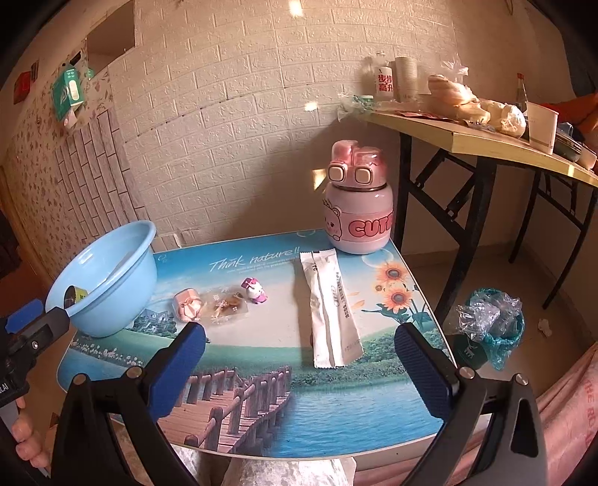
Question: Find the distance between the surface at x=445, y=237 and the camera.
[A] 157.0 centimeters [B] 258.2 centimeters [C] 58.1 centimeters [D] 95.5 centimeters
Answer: [D] 95.5 centimeters

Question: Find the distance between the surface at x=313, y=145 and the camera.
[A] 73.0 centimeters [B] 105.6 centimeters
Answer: [A] 73.0 centimeters

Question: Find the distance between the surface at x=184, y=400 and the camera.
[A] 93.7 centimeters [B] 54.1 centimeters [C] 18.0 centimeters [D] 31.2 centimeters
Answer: [C] 18.0 centimeters

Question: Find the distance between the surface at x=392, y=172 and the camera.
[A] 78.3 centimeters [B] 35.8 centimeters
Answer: [A] 78.3 centimeters

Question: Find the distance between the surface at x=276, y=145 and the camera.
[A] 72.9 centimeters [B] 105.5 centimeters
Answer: [A] 72.9 centimeters

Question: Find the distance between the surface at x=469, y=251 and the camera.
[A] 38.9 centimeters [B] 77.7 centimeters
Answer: [A] 38.9 centimeters

